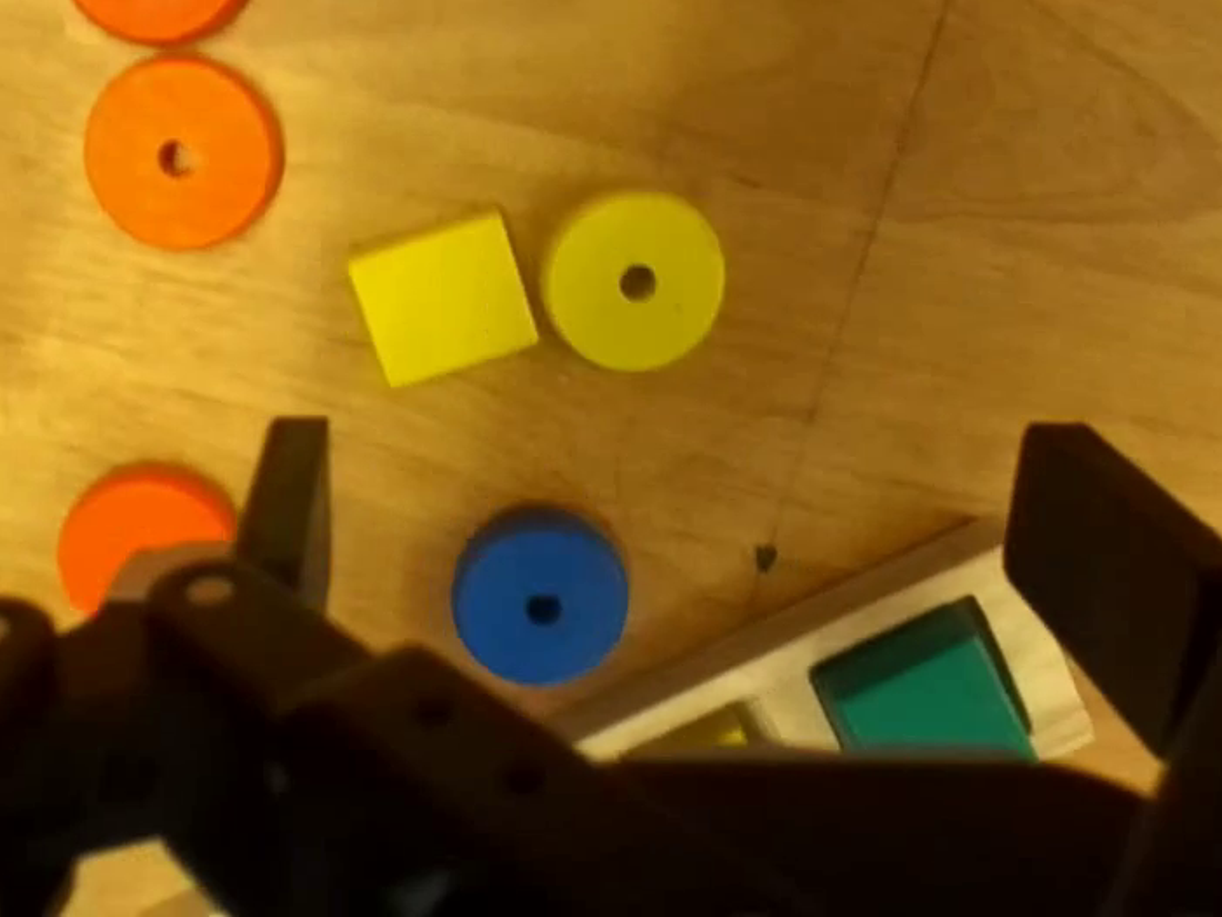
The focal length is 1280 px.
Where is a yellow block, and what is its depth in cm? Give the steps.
Position in the image: (436, 283)
Edge pixels: (367, 324), (520, 276)
Size in the image = sqrt((520 - 367)**2 + (324 - 276)**2) = 160 px
Real size ~ 3.2 cm
Depth = focal length * real size / size in the image = 1280 * 3.2 / 160 = 25.6 cm
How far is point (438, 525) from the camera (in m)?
0.28
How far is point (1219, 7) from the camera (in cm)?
25.4
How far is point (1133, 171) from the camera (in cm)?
26.2
